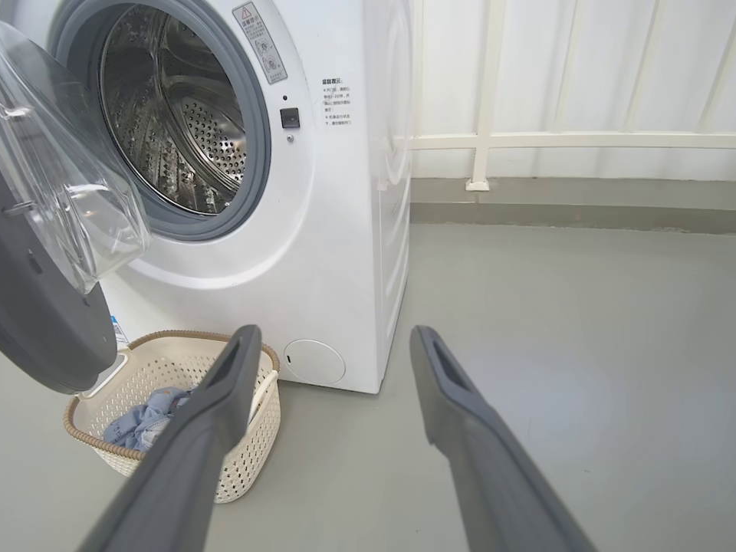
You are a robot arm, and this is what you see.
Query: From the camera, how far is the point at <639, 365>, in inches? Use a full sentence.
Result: From the lens, the point at <639, 365> is about 27.5 inches away.
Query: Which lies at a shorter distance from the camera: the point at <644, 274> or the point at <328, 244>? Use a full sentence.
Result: Between the point at <644, 274> and the point at <328, 244>, the lens is nearest to the point at <328, 244>.
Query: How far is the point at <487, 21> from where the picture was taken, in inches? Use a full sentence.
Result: The distance between the lens and the point at <487, 21> is 41.5 inches.
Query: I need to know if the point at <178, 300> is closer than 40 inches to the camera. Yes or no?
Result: Yes
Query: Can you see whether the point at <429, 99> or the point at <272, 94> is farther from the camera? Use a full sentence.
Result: Between the point at <429, 99> and the point at <272, 94>, the more distant from the lens is the point at <429, 99>.
